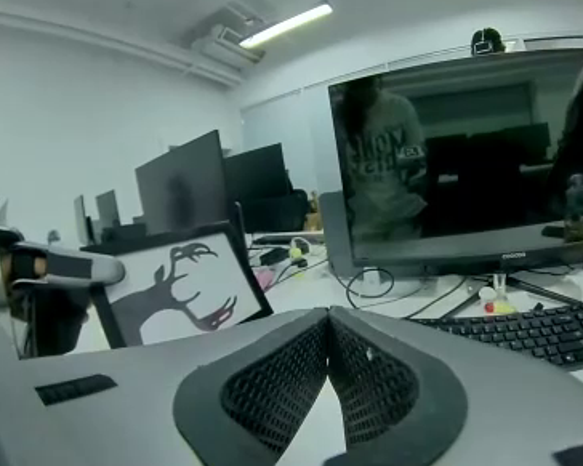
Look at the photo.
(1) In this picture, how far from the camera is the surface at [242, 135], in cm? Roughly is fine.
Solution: about 374 cm
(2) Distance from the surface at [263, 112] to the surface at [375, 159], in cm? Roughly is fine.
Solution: about 353 cm
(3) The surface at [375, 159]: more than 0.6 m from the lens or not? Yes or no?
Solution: no
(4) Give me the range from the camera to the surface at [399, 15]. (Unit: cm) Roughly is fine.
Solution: about 204 cm
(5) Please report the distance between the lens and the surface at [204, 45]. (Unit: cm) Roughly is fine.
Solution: about 268 cm
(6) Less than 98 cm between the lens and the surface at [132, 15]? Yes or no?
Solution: no
